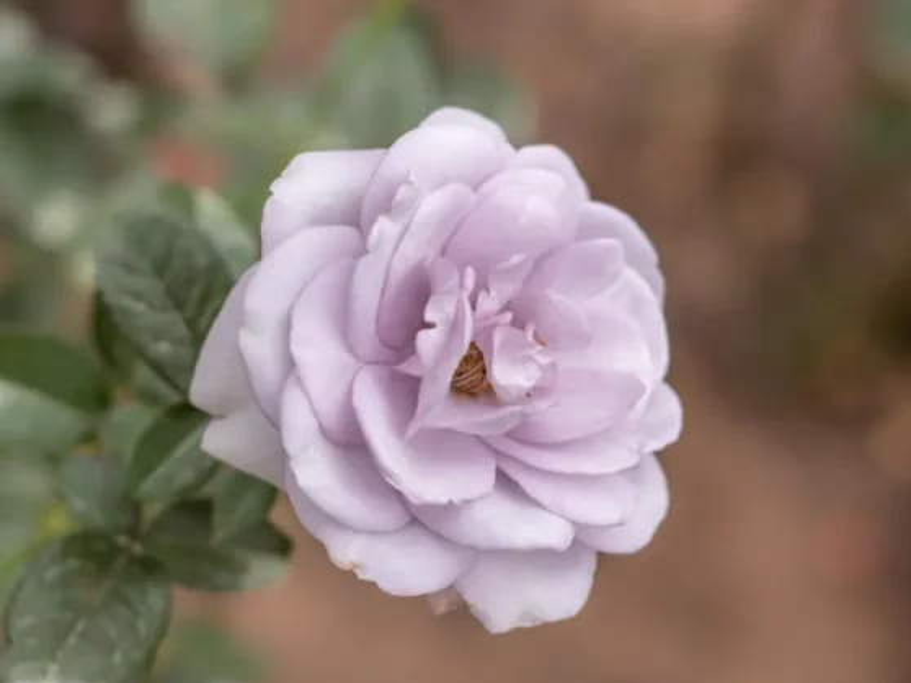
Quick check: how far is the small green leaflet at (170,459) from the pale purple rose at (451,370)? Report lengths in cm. A string stretched from the small green leaflet at (170,459) to the pale purple rose at (451,370) would measure 6 centimetres.
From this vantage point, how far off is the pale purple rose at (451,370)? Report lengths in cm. From the viewpoint of this photo, the pale purple rose at (451,370) is 30 centimetres away.
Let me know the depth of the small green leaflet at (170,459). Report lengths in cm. From the viewpoint of this photo, the small green leaflet at (170,459) is 33 centimetres away.
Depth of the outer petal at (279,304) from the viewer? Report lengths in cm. The estimated depth of the outer petal at (279,304) from the camera is 29 centimetres.
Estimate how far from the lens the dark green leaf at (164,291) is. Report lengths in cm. The range from the camera to the dark green leaf at (164,291) is 33 centimetres.
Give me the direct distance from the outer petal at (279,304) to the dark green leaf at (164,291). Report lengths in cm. The vector from the outer petal at (279,304) to the dark green leaf at (164,291) has a length of 5 centimetres.
